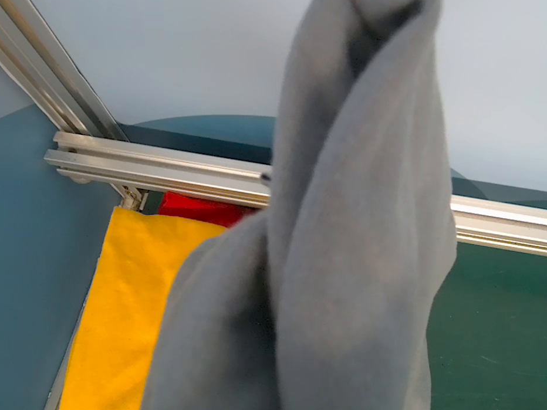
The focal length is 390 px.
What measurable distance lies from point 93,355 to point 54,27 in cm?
22.7

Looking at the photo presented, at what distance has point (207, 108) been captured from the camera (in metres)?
0.36

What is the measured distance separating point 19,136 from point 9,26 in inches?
3.44

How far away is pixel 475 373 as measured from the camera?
14.01 inches

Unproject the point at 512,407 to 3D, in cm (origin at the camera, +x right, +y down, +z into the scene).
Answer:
(22.2, 17.6, 34.2)

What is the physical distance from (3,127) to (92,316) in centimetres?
15.4

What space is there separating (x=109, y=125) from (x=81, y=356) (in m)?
0.20

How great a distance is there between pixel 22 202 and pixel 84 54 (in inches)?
4.99

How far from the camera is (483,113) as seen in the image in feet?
0.93

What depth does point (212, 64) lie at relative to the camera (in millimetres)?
313

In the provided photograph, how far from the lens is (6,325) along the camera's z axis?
1.203ft

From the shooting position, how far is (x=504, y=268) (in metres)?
0.39

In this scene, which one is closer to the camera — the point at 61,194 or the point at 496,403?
the point at 496,403

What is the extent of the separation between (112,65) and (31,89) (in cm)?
6.2

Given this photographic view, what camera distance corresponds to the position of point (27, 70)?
32.0 centimetres

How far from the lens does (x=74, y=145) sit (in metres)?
0.38

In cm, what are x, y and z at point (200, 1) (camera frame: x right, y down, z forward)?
(-4.6, -12.4, 26.2)

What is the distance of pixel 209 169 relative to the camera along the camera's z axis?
365 millimetres

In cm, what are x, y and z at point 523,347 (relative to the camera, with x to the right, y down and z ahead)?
(24.5, 13.0, 35.7)
